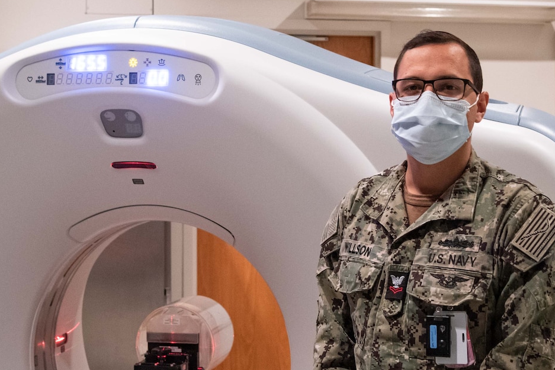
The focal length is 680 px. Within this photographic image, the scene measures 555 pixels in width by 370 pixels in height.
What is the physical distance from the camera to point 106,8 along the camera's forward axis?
283 centimetres

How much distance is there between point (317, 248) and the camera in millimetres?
1361

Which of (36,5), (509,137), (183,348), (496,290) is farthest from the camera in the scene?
(36,5)

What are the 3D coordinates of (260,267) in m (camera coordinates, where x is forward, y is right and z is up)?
(1.49, -0.04, -0.18)

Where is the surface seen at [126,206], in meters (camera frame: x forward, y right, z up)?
(1.58, -0.35, -0.05)

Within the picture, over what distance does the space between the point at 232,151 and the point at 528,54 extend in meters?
2.08

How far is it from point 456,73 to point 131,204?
84 cm

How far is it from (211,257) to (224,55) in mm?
1652

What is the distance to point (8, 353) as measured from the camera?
1.59 meters

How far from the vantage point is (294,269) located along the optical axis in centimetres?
141

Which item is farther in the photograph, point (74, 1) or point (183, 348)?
point (74, 1)

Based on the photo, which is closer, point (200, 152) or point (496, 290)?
point (496, 290)

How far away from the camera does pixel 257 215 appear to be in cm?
142

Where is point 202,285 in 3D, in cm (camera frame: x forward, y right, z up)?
(294, -32, -44)

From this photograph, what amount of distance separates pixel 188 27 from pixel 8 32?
1612 mm

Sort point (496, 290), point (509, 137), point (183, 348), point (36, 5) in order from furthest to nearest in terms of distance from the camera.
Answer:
point (36, 5)
point (183, 348)
point (509, 137)
point (496, 290)

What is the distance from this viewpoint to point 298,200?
1.36m

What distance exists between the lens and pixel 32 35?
282 centimetres

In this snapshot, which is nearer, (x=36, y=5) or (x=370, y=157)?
(x=370, y=157)

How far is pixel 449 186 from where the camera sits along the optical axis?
1.04m

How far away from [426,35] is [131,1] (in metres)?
2.04

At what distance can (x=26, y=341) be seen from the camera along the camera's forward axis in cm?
161

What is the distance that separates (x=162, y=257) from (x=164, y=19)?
146 centimetres
